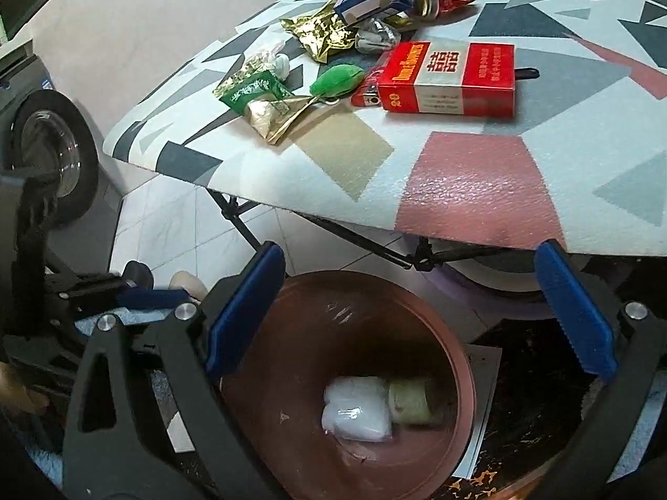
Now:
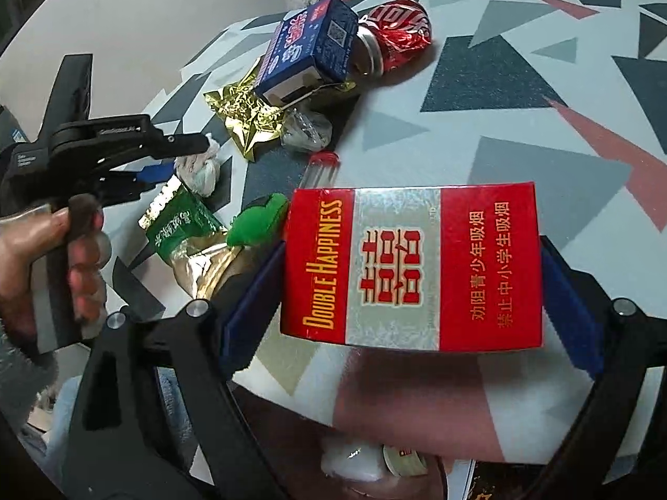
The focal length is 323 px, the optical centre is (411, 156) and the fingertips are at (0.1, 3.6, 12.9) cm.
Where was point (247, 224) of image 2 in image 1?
[335, 72]
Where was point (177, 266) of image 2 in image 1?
[253, 112]
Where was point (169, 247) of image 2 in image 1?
[246, 100]
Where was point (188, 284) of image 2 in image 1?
[263, 123]
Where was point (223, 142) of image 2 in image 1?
[294, 57]
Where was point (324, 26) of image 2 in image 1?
out of view
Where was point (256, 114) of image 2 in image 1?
[328, 35]
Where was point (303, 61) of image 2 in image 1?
out of view
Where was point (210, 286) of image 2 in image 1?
[283, 126]
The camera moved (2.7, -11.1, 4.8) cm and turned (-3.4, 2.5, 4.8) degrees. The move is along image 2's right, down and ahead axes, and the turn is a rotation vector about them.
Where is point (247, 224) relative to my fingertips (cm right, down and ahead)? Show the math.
Match in image 1: (335, 72)
Lens distortion: too large to triangulate
Depth ~ 17.6 cm
Right of the camera ~ -10.0 cm
Down from the camera ~ 4.2 cm
From the fingertips = (right, down, depth) - fingertips = (-10.0, 4.2, 17.6) - (0.1, 3.6, 12.9) = (-10.1, 0.6, 4.7) cm
Between the fingers? no
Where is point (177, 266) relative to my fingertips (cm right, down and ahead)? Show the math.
Match in image 1: (253, 112)
Lens distortion: too large to triangulate
Depth ~ 16.8 cm
Right of the camera ~ -16.0 cm
Down from the camera ~ 7.5 cm
From the fingertips = (right, down, depth) - fingertips = (-16.0, 7.5, 16.8) - (0.1, 3.6, 12.9) = (-16.1, 3.9, 3.9) cm
Between the fingers? no
